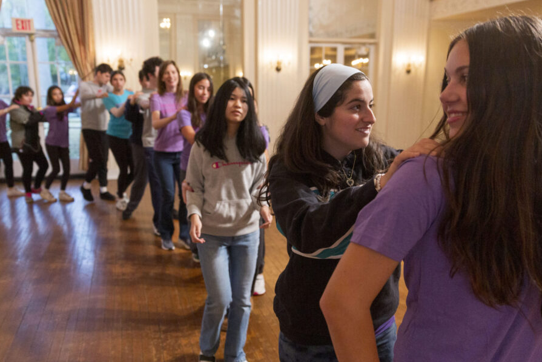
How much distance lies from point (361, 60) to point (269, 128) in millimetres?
2401

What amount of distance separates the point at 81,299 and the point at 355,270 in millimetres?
3129

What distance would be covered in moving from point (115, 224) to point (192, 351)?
9.47ft

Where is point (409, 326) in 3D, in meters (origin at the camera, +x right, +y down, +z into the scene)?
(0.27, 0.28, 0.86)

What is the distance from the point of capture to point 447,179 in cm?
72

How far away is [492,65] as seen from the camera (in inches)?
27.8

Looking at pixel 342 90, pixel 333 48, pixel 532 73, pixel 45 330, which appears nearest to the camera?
pixel 532 73

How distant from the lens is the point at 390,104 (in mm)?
9140

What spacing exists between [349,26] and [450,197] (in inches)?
348

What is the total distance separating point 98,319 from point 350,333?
273 cm

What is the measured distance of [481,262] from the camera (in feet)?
2.43

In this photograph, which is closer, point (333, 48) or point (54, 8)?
point (54, 8)

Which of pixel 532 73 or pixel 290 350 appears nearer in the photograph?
pixel 532 73

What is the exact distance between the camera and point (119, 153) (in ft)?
18.5

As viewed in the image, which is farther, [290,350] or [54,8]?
[54,8]

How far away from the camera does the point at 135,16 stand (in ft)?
25.2

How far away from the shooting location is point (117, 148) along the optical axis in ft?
18.5

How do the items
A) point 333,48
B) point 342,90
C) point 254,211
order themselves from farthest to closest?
point 333,48 > point 254,211 > point 342,90

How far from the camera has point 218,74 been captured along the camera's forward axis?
8558mm

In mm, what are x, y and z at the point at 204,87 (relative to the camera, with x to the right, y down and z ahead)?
(-515, -732, 3478)

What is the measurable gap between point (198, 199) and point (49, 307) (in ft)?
5.66

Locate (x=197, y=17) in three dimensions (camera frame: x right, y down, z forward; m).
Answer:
(-1.37, -3.04, 8.28)

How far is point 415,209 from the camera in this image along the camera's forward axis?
730mm
